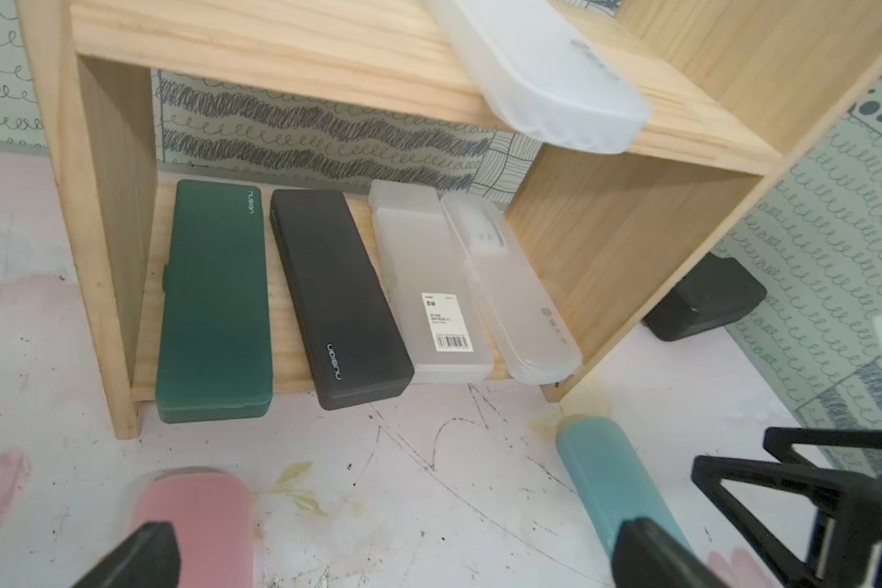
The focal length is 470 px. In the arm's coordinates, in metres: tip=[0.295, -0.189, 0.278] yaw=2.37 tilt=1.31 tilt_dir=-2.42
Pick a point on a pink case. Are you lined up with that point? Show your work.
Pink case: pixel (201, 568)
Where the gripper would land if it went straight down: below the picture
Gap right in the picture: about -0.056 m
Gap up in the picture: about 0.067 m
Picture right, in the arm's axes = (cos(yaw), sin(yaw)) = (cos(2.37), sin(2.37)) = (-0.717, 0.697)
Picture up, in the arm's axes = (-sin(yaw), cos(yaw)) = (-0.697, -0.717)
Move = gap right * picture right + gap up * picture up = -0.056 * (-0.717, 0.697) + 0.067 * (-0.697, -0.717) = (-0.007, -0.087) m
Target = tip + move = (0.295, -0.189) + (-0.007, -0.087) = (0.288, -0.276) m
Distance to move = sqrt((-0.007)^2 + (-0.087)^2) = 0.087 m
Lined up (within 0.02 m)? 0.087 >= 0.02, so no
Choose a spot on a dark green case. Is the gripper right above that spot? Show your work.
Dark green case: pixel (212, 304)
Where the gripper would land if it went straight down: below the picture
Gap right in the picture: about -0.087 m
Gap up in the picture: about 0.194 m
Picture right, in the arm's axes = (cos(yaw), sin(yaw)) = (cos(2.37), sin(2.37)) = (-0.717, 0.697)
Picture up, in the arm's axes = (-sin(yaw), cos(yaw)) = (-0.697, -0.717)
Move = gap right * picture right + gap up * picture up = -0.087 * (-0.717, 0.697) + 0.194 * (-0.697, -0.717) = (-0.073, -0.200) m
Target = tip + move = (0.295, -0.189) + (-0.073, -0.200) = (0.222, -0.389) m
Distance to move = sqrt((-0.073)^2 + (-0.200)^2) = 0.213 m
Lined up (within 0.02 m)? 0.213 >= 0.02, so no
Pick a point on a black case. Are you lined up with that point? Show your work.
Black case: pixel (337, 295)
Where the gripper would land if it went straight down: below the picture
Gap right in the picture: about -0.003 m
Gap up in the picture: about 0.225 m
Picture right, in the arm's axes = (cos(yaw), sin(yaw)) = (cos(2.37), sin(2.37)) = (-0.717, 0.697)
Picture up, in the arm's axes = (-sin(yaw), cos(yaw)) = (-0.697, -0.717)
Move = gap right * picture right + gap up * picture up = -0.003 * (-0.717, 0.697) + 0.225 * (-0.697, -0.717) = (-0.155, -0.163) m
Target = tip + move = (0.295, -0.189) + (-0.155, -0.163) = (0.140, -0.352) m
Distance to move = sqrt((-0.155)^2 + (-0.163)^2) = 0.225 m
Lined up (within 0.02 m)? 0.225 >= 0.02, so no
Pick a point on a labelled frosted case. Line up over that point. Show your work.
Labelled frosted case: pixel (432, 295)
Where the gripper would land if it went straight down: below the picture
Gap right in the picture: about 0.077 m
Gap up in the picture: about 0.248 m
Picture right, in the arm's axes = (cos(yaw), sin(yaw)) = (cos(2.37), sin(2.37)) = (-0.717, 0.697)
Picture up, in the arm's axes = (-sin(yaw), cos(yaw)) = (-0.697, -0.717)
Move = gap right * picture right + gap up * picture up = 0.077 * (-0.717, 0.697) + 0.248 * (-0.697, -0.717) = (-0.228, -0.124) m
Target = tip + move = (0.295, -0.189) + (-0.228, -0.124) = (0.067, -0.313) m
Distance to move = sqrt((-0.228)^2 + (-0.124)^2) = 0.260 m
Lined up already (within 0.02 m)? 0.260 >= 0.02, so no
